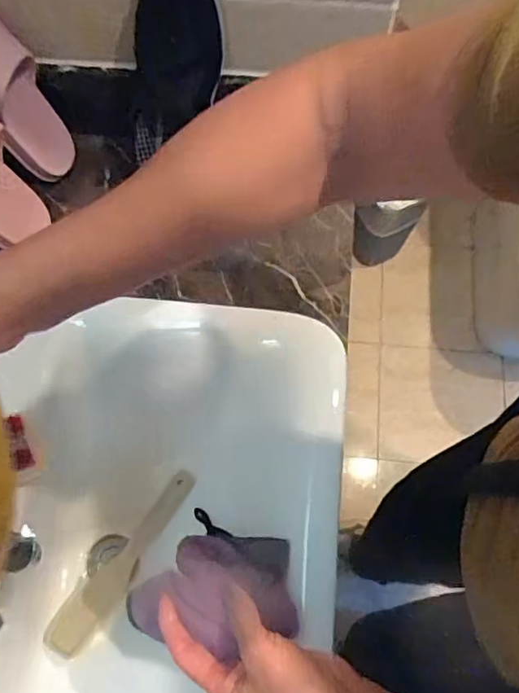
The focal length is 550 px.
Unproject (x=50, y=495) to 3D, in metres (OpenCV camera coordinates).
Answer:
(-0.223, 0.160, 0.554)

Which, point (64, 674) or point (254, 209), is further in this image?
point (64, 674)

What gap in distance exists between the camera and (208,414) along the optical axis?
1.919 ft

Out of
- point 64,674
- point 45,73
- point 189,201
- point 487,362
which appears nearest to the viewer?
point 189,201

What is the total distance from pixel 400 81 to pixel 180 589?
0.350 metres

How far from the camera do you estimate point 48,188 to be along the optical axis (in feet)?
2.261

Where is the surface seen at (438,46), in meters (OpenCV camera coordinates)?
(0.086, -0.143, 0.299)

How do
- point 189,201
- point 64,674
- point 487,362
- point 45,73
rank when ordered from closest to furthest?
point 189,201 < point 64,674 < point 45,73 < point 487,362

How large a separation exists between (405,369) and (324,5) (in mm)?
791

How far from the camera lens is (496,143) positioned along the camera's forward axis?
10.89 inches

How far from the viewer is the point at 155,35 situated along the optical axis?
0.638 m

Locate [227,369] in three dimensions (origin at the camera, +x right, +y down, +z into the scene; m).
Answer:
(-0.035, 0.028, 0.576)

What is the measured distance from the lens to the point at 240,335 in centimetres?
56.9

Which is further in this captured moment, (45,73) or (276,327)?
(45,73)

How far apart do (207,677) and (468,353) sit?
1.065 metres

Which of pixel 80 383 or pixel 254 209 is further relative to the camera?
pixel 80 383

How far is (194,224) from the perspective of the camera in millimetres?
328

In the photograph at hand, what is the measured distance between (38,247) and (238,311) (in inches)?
11.48

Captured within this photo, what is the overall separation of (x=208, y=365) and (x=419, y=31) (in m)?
0.350

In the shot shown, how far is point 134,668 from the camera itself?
1.696 ft

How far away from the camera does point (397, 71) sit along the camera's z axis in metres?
0.311

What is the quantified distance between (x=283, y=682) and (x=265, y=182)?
298 mm

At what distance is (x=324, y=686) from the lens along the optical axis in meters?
0.314
